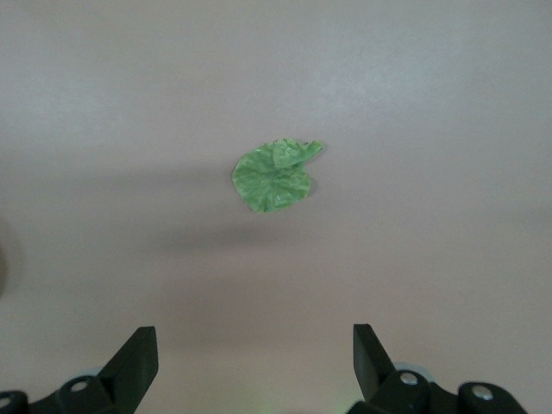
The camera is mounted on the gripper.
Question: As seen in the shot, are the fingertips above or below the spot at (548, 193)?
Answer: below

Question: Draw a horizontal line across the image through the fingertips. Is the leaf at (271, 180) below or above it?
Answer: above

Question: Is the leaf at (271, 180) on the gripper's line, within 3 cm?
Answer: no

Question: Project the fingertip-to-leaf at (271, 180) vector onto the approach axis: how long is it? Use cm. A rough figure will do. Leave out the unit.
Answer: 36

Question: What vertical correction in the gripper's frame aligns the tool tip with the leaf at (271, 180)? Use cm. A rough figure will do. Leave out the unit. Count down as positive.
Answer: -6

